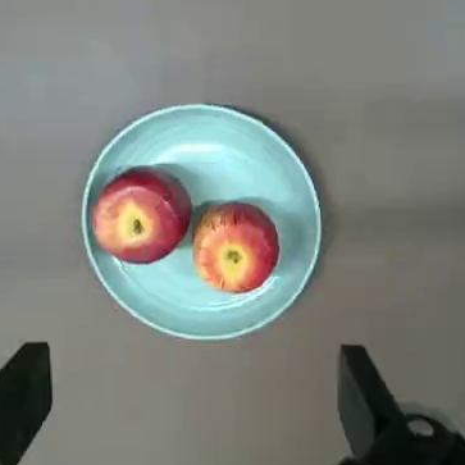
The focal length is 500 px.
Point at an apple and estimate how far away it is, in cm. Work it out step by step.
Pixel: (237, 236)
Opposite edges: (236, 203), (236, 292)
Apparent span = 292 − 203 = 89 px
True span ≈ 6.8 cm
Depth = focal length × true span ÷ apparent span = 500 × 6.8 ÷ 89 = 38.2 cm
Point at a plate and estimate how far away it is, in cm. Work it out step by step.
Pixel: (226, 155)
Opposite edges: (82, 222), (320, 222)
Apparent span = 320 − 82 = 238 px
True span ≈ 20.3 cm
Depth = focal length × true span ÷ apparent span = 500 × 20.3 ÷ 238 = 42.6 cm
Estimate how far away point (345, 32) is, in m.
0.395
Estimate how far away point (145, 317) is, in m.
0.439
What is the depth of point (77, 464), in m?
0.500
